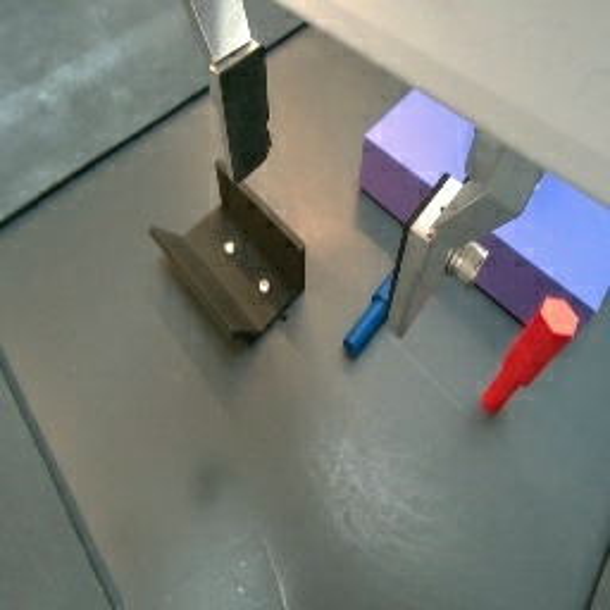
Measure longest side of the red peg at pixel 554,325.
9.5 cm
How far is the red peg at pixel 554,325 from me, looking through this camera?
22.5 cm
